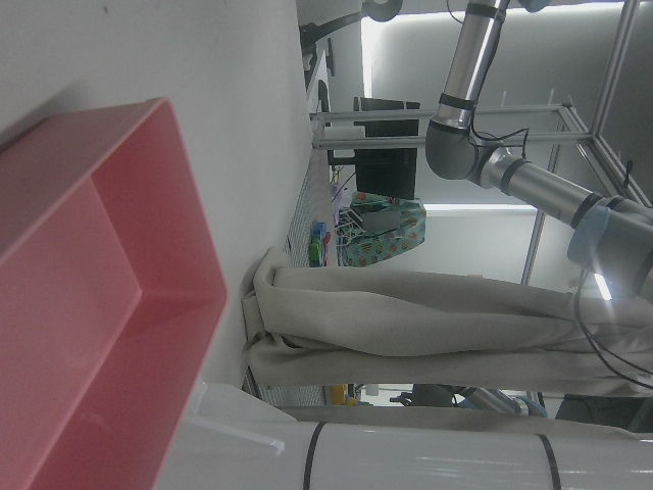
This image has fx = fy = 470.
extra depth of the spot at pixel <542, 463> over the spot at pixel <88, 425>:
3.3 in.
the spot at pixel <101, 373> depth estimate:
18.1 in.
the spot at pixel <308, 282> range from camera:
37.0 in.
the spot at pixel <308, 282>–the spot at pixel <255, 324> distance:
5.2 in.
